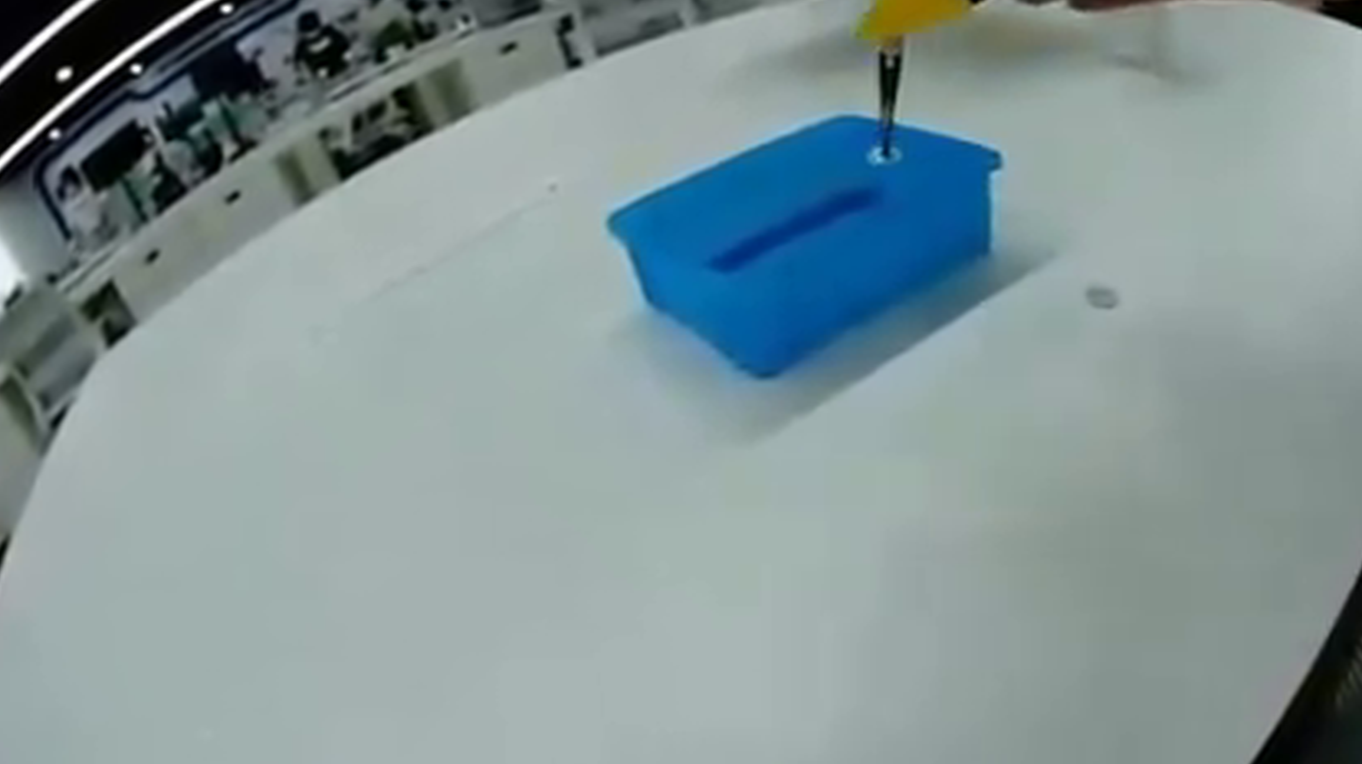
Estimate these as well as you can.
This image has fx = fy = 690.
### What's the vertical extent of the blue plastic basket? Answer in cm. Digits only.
5

